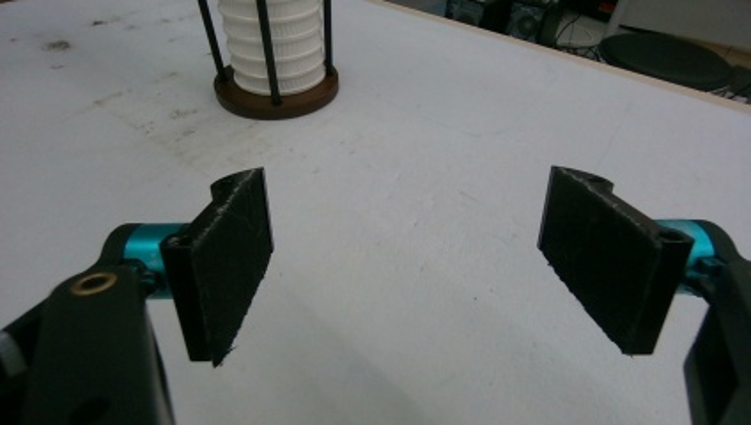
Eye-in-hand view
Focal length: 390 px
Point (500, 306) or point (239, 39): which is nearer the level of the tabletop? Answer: point (500, 306)
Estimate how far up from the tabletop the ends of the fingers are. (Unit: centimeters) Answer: 8.5
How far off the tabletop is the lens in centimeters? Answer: 16.9
